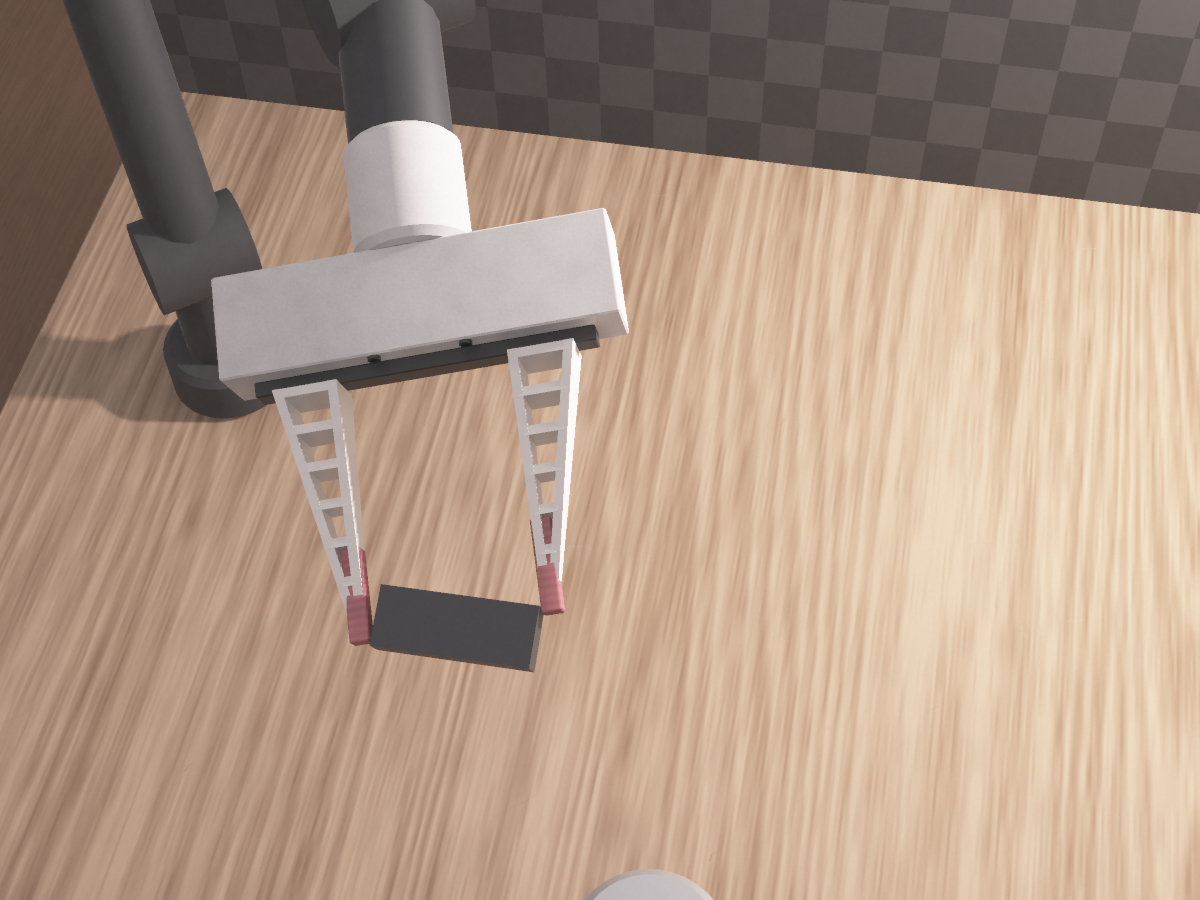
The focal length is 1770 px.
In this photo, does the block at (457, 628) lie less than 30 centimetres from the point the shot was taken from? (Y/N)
N
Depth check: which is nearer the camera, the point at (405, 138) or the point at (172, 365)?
the point at (405, 138)
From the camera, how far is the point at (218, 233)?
93.0 centimetres
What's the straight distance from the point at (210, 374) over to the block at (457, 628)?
42.7 centimetres
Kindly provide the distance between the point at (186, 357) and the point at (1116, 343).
53.8 centimetres
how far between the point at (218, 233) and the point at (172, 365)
10.6 centimetres
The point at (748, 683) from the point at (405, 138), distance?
38.3 centimetres
